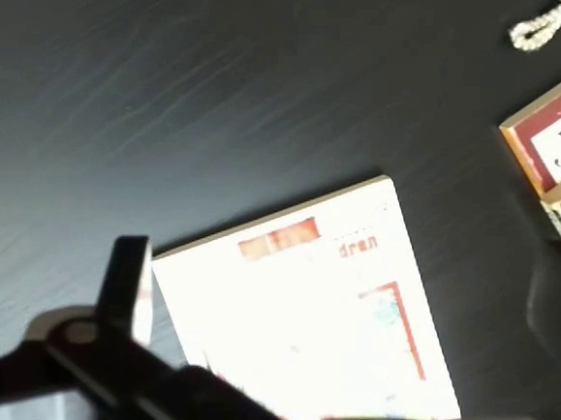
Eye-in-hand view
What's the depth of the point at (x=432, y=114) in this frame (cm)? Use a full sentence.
Seen from the camera, the point at (x=432, y=114) lies at a depth of 39.1 centimetres.
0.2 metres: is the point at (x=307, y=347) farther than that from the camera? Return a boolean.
true
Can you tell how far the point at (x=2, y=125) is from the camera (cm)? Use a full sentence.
The depth of the point at (x=2, y=125) is 34.8 centimetres.
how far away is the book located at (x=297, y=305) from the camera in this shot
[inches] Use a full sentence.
From the viewpoint of this photo, the book located at (x=297, y=305) is 15.6 inches away.
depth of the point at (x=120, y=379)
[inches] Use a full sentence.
The point at (x=120, y=379) is at a depth of 3.9 inches.
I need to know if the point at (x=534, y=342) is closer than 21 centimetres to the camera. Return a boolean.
false
